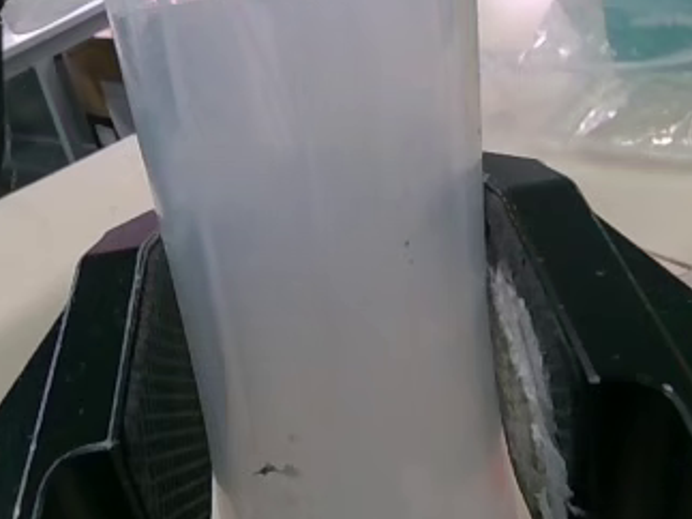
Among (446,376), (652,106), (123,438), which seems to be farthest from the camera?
(652,106)

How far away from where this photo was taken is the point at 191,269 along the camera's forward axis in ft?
0.266

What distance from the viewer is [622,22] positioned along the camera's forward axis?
46.4 cm

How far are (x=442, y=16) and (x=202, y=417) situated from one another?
46 mm

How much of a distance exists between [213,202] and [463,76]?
0.026 m

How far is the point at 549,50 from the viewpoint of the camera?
47.2cm

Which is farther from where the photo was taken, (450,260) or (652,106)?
(652,106)

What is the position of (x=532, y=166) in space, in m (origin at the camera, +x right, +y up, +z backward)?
(0.018, 0.009, -0.086)

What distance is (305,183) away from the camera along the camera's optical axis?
3.00 inches

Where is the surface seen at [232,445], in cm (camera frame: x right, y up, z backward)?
(-1.2, -1.9, -8.8)

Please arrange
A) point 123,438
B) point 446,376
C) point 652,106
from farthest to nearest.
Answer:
point 652,106 → point 446,376 → point 123,438

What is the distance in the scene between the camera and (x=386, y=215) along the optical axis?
0.078 m

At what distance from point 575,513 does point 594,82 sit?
1.360 ft

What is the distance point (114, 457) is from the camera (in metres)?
0.061

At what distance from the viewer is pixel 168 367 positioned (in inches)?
3.02

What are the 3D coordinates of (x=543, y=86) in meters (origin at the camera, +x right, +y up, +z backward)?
(0.109, 0.096, -0.478)

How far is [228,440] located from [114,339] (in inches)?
0.93

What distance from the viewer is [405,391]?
0.281ft

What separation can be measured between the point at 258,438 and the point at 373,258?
0.023 m

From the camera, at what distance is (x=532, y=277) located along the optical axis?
0.237 feet

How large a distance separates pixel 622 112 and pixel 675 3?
2.85 inches

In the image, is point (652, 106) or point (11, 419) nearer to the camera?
point (11, 419)

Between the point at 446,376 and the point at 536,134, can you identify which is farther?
the point at 536,134
